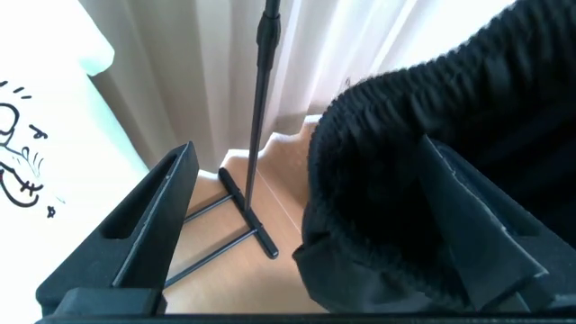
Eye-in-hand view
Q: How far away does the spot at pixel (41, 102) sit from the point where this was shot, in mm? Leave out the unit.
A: 395
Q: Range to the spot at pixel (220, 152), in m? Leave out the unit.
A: 1.065
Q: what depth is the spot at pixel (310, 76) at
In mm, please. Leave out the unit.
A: 969
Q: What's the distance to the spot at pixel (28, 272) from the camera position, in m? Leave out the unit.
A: 0.352
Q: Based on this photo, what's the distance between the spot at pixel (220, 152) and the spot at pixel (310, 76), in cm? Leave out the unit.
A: 41.1
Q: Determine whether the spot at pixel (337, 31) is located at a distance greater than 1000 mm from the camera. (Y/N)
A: N
